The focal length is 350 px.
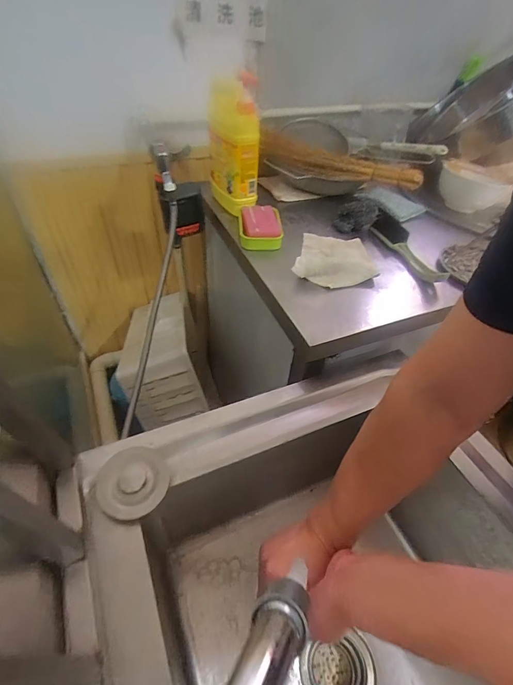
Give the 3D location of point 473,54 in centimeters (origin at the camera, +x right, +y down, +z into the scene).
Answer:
(56.8, -75.3, 92.5)

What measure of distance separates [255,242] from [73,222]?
19.53 inches

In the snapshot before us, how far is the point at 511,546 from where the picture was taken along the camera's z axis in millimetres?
434

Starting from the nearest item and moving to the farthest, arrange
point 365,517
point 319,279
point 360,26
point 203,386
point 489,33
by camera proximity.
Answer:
point 365,517
point 319,279
point 360,26
point 489,33
point 203,386

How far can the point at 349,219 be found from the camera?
0.728m

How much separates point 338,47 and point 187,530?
1042mm

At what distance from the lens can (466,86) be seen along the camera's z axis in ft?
2.973

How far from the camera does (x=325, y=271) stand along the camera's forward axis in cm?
61.5

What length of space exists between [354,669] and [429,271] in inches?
25.58

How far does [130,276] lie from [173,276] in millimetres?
157

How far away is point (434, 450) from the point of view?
1.171ft

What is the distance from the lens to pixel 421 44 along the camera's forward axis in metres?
0.869

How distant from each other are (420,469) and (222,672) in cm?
41.7

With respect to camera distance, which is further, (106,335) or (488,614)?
(106,335)

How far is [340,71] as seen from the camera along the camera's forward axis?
856mm

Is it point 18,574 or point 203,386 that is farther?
point 203,386

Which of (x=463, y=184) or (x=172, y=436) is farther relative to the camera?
(x=463, y=184)

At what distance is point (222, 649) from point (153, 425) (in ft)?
1.472

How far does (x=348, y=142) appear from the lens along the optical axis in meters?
0.810

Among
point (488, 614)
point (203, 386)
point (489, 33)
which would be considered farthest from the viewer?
point (203, 386)

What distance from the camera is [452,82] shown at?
963 millimetres

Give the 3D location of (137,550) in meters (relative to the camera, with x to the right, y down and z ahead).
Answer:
(-0.143, 0.250, 0.424)

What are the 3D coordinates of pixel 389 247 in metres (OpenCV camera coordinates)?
(0.263, -0.187, 0.697)
